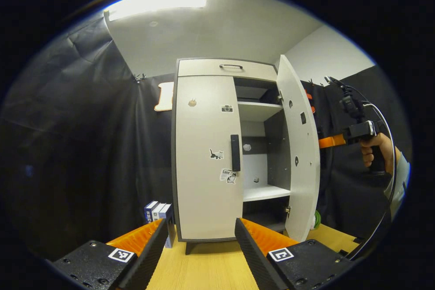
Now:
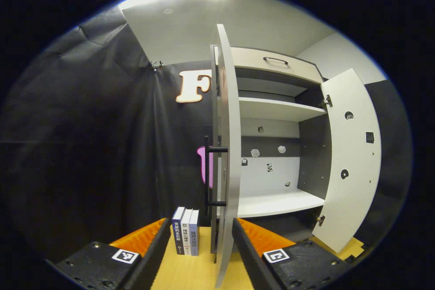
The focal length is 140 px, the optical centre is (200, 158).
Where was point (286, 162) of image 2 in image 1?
[253, 159]
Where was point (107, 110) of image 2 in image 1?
[95, 115]
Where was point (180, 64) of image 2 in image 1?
[159, 77]
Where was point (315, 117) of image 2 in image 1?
[275, 114]
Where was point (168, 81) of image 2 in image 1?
[149, 92]
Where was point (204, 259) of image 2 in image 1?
[177, 251]
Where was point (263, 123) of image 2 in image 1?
hidden
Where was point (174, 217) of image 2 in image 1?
[147, 207]
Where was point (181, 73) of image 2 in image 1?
[160, 85]
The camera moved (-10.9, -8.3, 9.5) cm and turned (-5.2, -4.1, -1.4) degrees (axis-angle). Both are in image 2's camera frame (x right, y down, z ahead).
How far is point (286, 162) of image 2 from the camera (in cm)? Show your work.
Same point in image 1: (253, 159)
Lens distortion: too large to triangulate
Depth ≈ 69.5 cm
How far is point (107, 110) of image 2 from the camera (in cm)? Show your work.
Same point in image 1: (95, 115)
Lens distortion: too large to triangulate
Depth ≈ 40.9 cm
